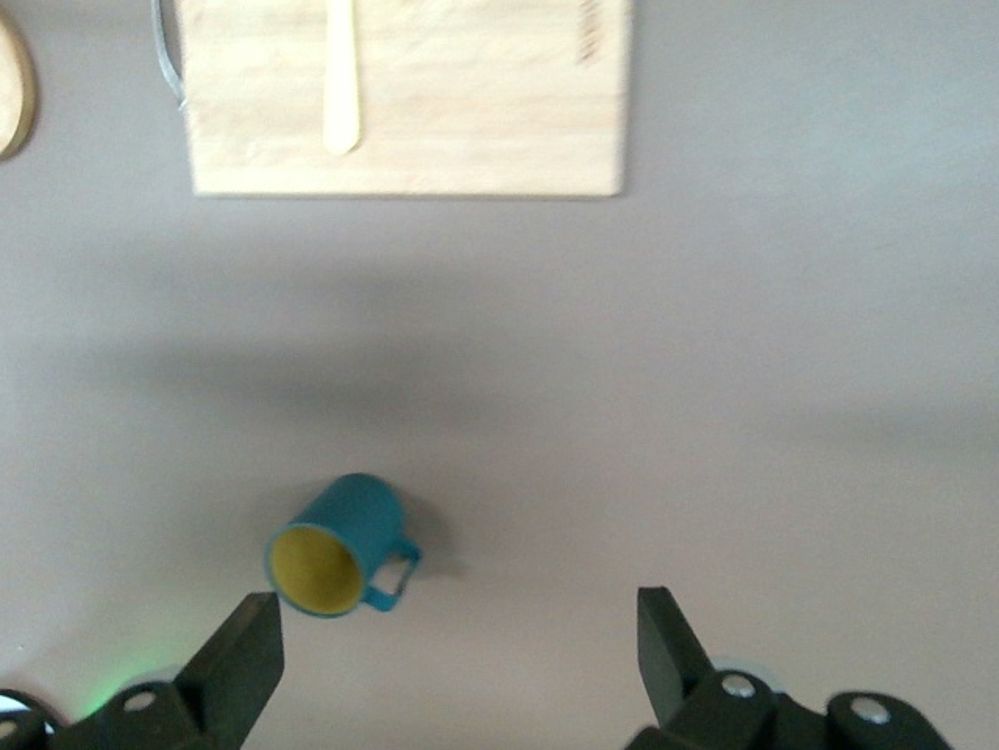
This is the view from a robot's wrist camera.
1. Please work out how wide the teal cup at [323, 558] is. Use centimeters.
Approx. 11.1 centimeters
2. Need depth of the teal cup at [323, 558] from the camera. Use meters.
Approx. 0.504 meters
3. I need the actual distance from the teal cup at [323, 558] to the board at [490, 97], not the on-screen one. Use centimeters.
Approx. 38.2 centimeters
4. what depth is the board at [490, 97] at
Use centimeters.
Approx. 41.3 centimeters
